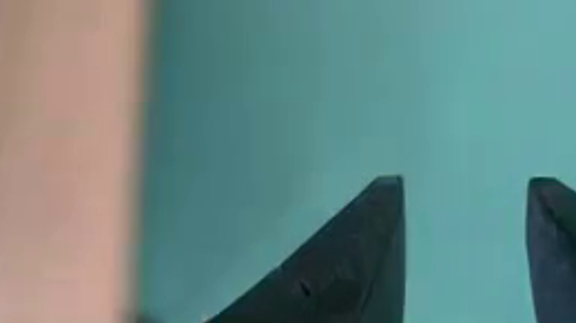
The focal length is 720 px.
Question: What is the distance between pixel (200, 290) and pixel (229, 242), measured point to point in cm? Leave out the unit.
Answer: 2.3

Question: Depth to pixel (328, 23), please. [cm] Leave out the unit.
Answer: 26.9

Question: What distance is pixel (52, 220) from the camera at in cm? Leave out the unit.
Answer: 25.0

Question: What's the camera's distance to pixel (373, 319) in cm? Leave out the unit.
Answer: 7.1

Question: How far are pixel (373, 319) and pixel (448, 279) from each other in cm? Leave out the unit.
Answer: 23.1

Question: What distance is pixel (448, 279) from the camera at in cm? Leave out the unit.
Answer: 29.3

